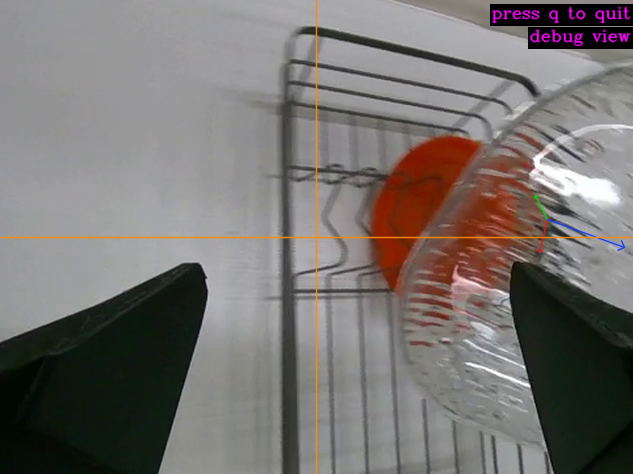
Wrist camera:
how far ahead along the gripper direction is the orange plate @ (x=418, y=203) 21.9 centimeters
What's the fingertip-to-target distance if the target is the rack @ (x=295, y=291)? 31.2 centimeters
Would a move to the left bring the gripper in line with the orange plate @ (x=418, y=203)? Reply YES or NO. NO
